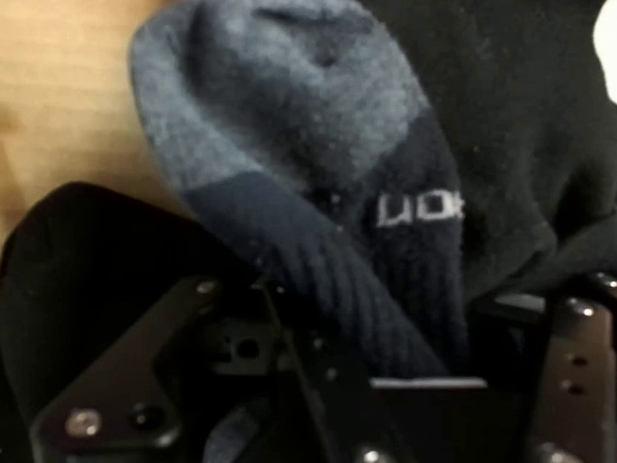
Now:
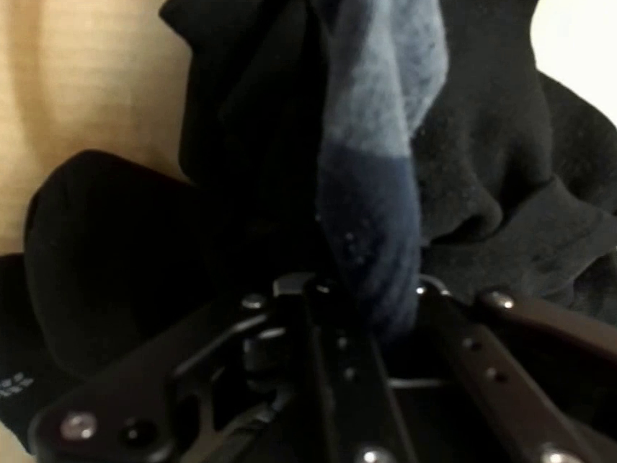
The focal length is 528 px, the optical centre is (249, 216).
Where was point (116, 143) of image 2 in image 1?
[106, 173]
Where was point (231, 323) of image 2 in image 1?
on the gripper
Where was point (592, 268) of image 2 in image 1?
out of view
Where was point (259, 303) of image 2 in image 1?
on the gripper
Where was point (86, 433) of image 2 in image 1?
on the gripper
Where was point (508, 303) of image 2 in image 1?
on the gripper
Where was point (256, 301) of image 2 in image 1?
on the gripper
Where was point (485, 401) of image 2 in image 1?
on the gripper
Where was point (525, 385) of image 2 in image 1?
on the gripper
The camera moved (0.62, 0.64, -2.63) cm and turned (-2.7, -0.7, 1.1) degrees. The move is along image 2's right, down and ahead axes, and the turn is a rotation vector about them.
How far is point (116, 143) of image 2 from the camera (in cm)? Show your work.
Same point in image 1: (106, 173)
Lens distortion: small
Without the rotation = (106, 173) rotated by (2.7, 0.7, -1.1) degrees = (111, 151)
Shift in y = 151 - 143 = 8 px, too small to triangulate
Depth by eye ≈ 19.7 cm
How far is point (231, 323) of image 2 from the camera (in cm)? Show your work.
Same point in image 1: it moves with the camera, so can't triangulate
Depth by eye ≈ 11.2 cm
